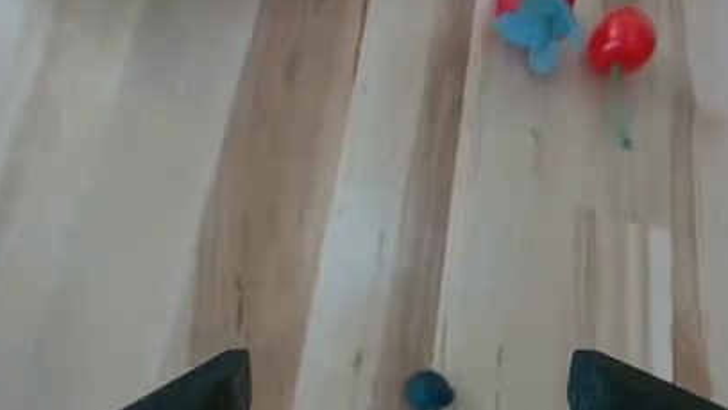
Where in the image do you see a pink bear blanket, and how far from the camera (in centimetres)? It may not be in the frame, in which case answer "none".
none
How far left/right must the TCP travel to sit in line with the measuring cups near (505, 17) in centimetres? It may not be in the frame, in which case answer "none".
none
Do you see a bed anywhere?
no
